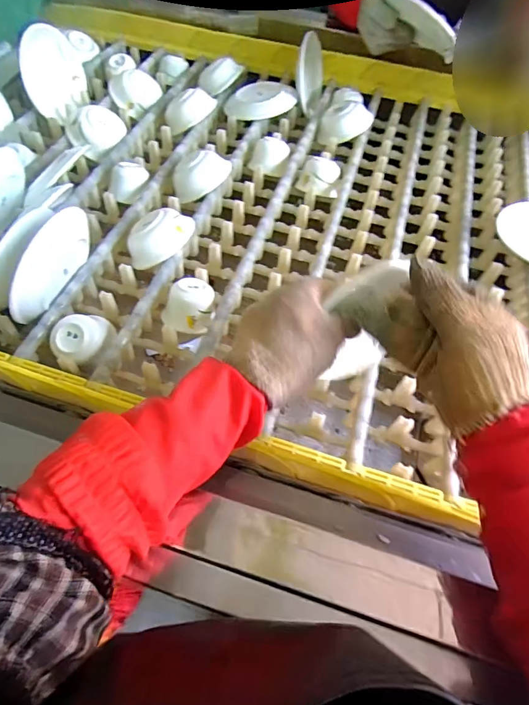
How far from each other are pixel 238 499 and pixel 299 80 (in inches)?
31.59

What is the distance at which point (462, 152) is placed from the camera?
2.702 feet

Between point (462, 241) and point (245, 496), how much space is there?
511mm

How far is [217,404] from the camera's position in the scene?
0.33 meters

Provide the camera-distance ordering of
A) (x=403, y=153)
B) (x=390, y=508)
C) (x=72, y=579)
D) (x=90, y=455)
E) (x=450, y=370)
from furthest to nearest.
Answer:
(x=403, y=153)
(x=390, y=508)
(x=450, y=370)
(x=90, y=455)
(x=72, y=579)

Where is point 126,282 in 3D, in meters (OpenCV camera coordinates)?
(-0.202, -0.103, 0.603)

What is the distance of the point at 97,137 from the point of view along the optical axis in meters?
0.76

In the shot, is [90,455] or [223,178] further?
[223,178]

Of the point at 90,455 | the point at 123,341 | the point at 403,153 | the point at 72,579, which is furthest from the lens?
the point at 403,153

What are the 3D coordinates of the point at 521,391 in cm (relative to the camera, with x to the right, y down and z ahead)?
(18.4, 2.8, 29.6)

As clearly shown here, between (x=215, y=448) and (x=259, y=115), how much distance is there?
744 millimetres

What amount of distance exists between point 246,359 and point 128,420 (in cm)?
10.4

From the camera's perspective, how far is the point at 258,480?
42.5 cm

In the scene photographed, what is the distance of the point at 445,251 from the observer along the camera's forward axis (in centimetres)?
69.7

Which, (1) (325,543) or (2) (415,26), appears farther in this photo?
(2) (415,26)

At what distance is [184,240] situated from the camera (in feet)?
2.00

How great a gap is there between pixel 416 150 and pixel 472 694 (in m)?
0.80

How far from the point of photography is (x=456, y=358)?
312mm

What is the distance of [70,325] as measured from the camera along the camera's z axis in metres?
0.52

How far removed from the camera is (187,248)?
638 millimetres

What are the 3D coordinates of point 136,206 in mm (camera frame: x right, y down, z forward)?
(-207, -236, 668)

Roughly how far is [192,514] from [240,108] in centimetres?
77.7

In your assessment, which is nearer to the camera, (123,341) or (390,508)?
(390,508)
